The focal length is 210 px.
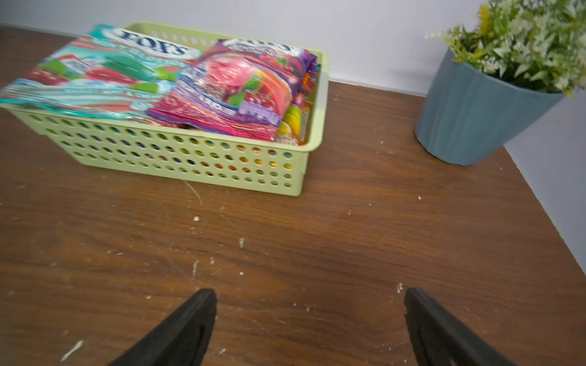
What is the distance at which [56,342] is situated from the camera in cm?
16.4

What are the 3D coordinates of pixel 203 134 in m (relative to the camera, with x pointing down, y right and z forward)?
(-0.042, -0.087, 0.189)

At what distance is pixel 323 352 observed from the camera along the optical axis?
17.0cm

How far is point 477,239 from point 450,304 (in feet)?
0.319

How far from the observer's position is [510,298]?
21.2 centimetres

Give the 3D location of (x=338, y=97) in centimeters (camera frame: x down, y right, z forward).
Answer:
(-16.3, 8.1, 41.6)

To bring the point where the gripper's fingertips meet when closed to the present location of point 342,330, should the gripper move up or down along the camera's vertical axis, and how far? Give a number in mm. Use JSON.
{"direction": "down", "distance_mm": 70}

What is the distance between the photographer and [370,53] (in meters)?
0.409

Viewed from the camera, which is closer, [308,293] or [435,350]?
[435,350]

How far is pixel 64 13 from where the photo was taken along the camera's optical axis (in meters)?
0.429

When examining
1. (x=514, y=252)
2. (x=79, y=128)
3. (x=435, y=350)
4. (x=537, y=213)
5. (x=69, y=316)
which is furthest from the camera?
(x=537, y=213)

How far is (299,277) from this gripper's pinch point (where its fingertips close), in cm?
11.6

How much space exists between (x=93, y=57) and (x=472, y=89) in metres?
0.435

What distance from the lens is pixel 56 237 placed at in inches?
8.34

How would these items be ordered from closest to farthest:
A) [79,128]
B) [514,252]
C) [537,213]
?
[79,128] → [514,252] → [537,213]

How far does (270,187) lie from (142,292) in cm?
15.2

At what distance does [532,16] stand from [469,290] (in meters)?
0.251

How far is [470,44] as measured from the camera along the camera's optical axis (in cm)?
25.2

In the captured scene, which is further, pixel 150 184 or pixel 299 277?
pixel 150 184

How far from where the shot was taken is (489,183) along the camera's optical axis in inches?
12.19

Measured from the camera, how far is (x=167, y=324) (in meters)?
0.078

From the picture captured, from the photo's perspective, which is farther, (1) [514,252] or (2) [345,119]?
(2) [345,119]

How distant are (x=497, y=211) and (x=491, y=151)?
0.261 feet

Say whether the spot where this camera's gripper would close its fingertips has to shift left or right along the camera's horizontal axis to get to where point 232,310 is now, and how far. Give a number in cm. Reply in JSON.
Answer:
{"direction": "left", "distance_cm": 6.1}

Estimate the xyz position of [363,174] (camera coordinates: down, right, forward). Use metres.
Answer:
(-0.012, 0.092, 0.294)

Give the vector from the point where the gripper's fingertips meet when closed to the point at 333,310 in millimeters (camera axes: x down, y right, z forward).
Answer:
(58, 31, 94)

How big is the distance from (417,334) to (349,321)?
116 millimetres
